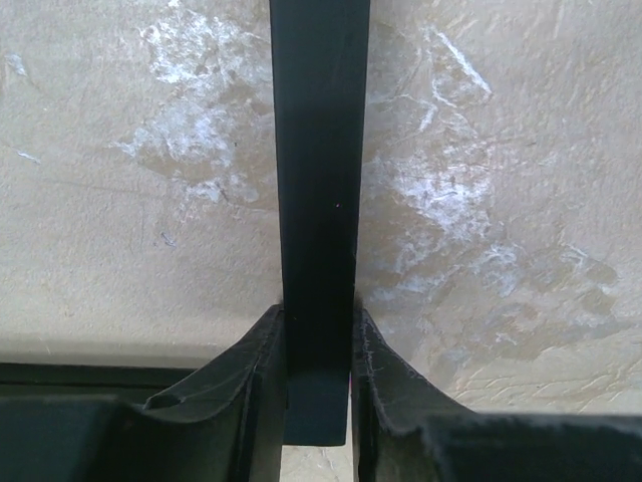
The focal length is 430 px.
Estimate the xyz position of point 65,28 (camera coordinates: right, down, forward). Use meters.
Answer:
(-0.063, -0.052, 0.109)

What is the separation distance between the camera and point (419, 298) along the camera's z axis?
0.478ft

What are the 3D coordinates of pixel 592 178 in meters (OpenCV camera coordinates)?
(0.079, -0.018, 0.120)

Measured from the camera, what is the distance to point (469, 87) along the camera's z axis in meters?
0.110

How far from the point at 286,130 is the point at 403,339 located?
0.286 ft

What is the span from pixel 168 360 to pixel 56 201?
0.070 m

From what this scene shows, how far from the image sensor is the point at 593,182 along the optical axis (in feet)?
0.396

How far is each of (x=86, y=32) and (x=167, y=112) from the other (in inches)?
1.00

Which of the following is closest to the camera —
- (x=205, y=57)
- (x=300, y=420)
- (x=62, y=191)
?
(x=205, y=57)

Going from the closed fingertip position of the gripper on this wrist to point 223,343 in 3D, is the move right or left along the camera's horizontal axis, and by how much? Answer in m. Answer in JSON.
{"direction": "left", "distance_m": 0.036}

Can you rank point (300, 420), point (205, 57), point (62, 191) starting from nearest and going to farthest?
point (205, 57) < point (62, 191) < point (300, 420)

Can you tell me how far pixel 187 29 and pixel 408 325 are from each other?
11.3 centimetres

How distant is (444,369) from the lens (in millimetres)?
162

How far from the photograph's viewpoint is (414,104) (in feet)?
0.371

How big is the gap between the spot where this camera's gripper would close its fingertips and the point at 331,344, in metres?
0.011

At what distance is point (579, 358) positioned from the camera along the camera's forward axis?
157 millimetres

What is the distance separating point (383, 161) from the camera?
12.2 centimetres

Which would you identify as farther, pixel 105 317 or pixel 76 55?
pixel 105 317

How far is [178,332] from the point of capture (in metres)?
0.159

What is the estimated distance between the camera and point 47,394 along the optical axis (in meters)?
0.154

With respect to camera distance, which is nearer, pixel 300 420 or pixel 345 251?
pixel 345 251

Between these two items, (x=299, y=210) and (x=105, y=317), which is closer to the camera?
(x=299, y=210)

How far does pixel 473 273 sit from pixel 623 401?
0.314 feet

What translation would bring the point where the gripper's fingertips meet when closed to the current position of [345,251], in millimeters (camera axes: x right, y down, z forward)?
(7, -22, -20)

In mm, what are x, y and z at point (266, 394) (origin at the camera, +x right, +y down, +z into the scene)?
(-12, 34, 95)

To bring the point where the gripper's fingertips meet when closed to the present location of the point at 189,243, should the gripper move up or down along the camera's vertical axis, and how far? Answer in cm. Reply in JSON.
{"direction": "up", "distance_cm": 2.5}

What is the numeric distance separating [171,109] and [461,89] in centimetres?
7.7
